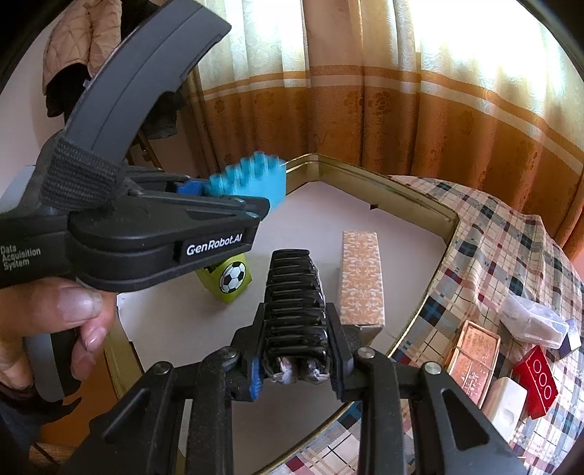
Do you have the copper-coloured tin in sight? Return JSON. -> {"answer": true}
